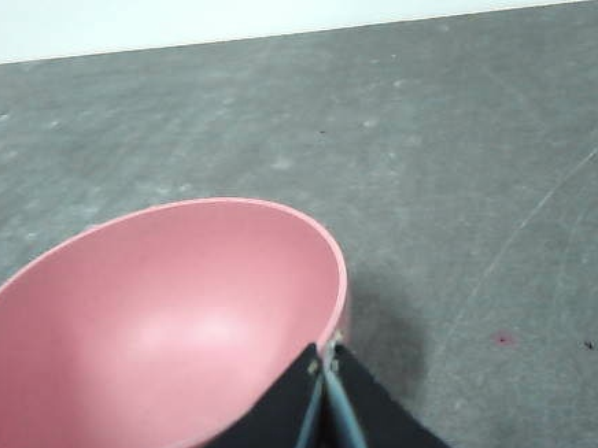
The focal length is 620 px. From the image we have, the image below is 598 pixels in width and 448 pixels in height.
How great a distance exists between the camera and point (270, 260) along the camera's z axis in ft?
0.871

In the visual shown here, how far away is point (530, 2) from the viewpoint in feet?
2.266

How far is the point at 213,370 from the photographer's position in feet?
0.895

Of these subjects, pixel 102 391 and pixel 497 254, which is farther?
pixel 497 254

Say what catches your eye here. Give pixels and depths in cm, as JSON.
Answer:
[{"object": "red bowl", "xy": [151, 330], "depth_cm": 28.3}]

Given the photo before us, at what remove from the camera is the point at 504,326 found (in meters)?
0.290

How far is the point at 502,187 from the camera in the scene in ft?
1.279

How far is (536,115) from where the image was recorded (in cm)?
46.5

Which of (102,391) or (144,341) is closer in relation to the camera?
(102,391)

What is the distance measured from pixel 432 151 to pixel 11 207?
1.055ft

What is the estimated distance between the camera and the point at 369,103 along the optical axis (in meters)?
0.541

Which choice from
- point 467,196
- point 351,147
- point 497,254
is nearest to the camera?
point 497,254

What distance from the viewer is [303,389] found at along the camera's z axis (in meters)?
0.105

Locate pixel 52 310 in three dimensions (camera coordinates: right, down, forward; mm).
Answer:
(-98, 34, 250)

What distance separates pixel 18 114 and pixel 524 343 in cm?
57.9

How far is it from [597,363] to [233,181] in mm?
283

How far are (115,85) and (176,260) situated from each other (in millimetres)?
468

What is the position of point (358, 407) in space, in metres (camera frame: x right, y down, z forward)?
(0.010, 0.029, 0.098)
